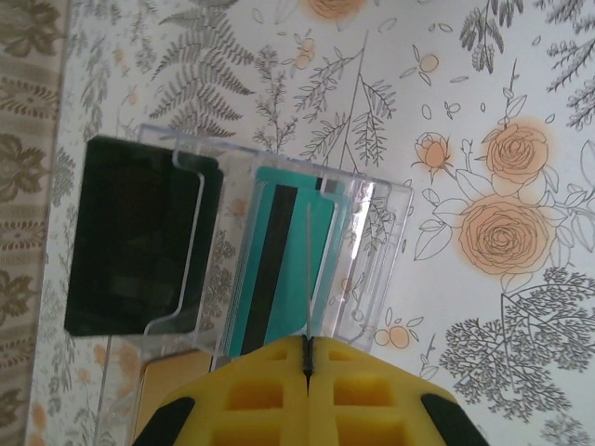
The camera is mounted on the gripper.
Can you tell how far the point at (1, 316) is from the camera? Roughly 390 millimetres.
Can you tell how far the point at (31, 74) is from the camera? Roughly 354 millimetres.
Can you tell how far the point at (554, 267) is from the camera? Roughly 171 millimetres.
Can you tell how far the point at (187, 245) is from the camera? Roughly 168 millimetres.
